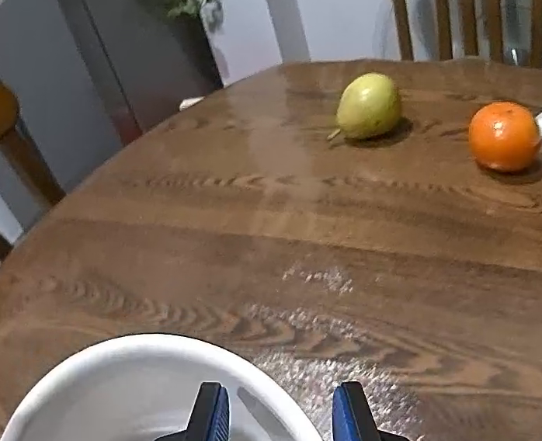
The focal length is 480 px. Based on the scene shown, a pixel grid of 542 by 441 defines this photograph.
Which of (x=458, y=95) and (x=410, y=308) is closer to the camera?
(x=410, y=308)

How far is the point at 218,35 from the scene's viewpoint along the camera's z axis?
140.0cm

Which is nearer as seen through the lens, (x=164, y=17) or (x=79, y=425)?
(x=79, y=425)

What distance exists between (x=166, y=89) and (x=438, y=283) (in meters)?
1.22

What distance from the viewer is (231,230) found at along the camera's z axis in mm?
388

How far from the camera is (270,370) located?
0.28m

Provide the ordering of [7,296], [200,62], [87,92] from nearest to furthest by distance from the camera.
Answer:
1. [7,296]
2. [87,92]
3. [200,62]

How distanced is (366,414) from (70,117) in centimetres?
132.3

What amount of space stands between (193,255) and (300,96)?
260 mm

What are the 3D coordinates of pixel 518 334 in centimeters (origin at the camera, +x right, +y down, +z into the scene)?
(14.6, 6.4, 25.0)

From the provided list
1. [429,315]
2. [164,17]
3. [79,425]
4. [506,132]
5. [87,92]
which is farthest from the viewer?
[164,17]

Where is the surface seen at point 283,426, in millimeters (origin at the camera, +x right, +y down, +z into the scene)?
(3, 55, 119)

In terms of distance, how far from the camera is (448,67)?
527 mm

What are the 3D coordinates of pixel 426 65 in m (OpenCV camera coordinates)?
(0.188, -0.193, 0.544)

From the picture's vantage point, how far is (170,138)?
54.8cm

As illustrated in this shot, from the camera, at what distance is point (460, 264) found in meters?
0.30

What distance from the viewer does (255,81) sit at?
61.7cm

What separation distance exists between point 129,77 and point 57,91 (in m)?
0.20

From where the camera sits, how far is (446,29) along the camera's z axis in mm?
1054

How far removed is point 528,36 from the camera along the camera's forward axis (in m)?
1.14

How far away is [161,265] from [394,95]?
0.821ft

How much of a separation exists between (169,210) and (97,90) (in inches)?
33.29

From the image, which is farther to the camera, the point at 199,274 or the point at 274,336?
the point at 199,274
